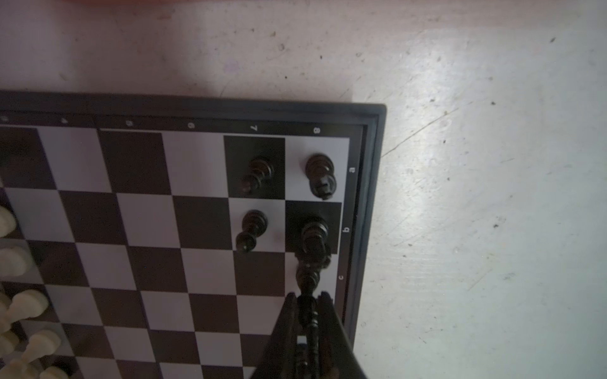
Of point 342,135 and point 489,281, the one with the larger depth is point 489,281.
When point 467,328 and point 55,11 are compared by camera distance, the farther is point 467,328.
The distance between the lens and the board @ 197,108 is 3.5 inches.
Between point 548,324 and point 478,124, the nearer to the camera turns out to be point 478,124.
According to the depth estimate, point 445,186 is 4.7 inches from the camera.
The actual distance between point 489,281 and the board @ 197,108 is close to 7.6 inches.
